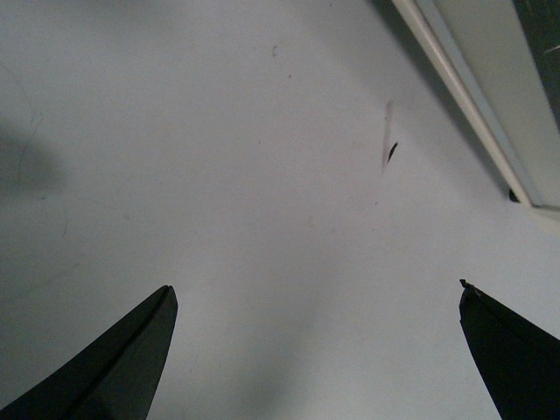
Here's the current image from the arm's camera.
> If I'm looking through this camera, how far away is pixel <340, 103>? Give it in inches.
About 7.1 inches
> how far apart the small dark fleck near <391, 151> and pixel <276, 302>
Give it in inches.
About 4.5 inches
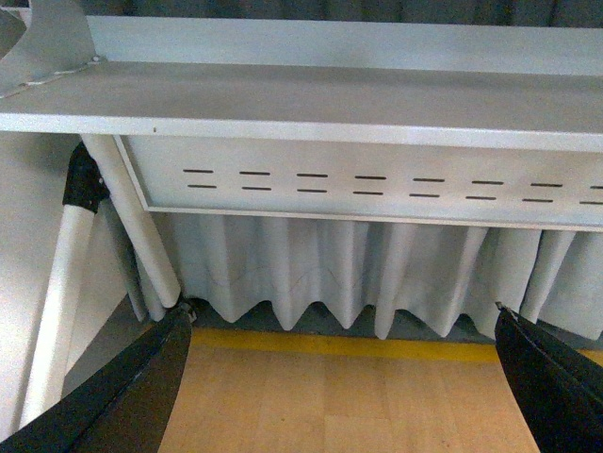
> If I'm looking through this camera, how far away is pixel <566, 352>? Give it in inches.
About 3.1 inches
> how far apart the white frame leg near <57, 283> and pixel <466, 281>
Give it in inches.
About 26.5 inches
